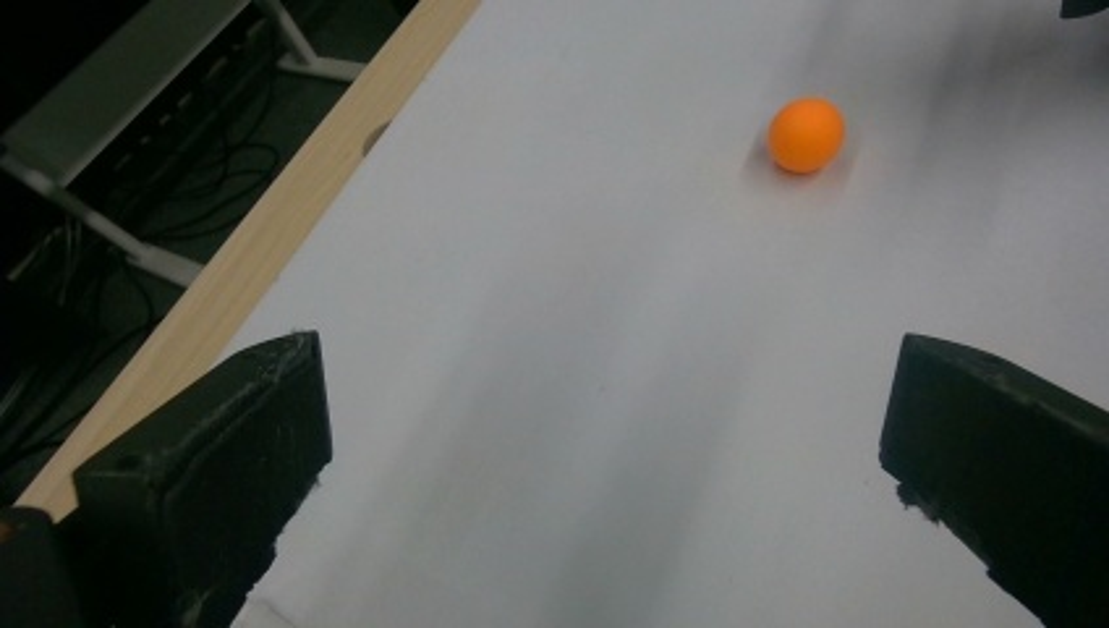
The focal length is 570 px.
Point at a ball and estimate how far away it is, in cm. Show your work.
Position in the image: (809, 137)
Endpoints: (805, 98), (805, 174)
Span in the image = 174 − 98 = 76 px
Real span ≈ 4.1 cm
Distance from the camera = focal length × real span ÷ span in the image = 570 × 4.1 ÷ 76 = 30.8 cm
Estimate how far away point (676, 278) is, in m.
0.321
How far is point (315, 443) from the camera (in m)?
0.081
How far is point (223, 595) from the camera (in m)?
0.062
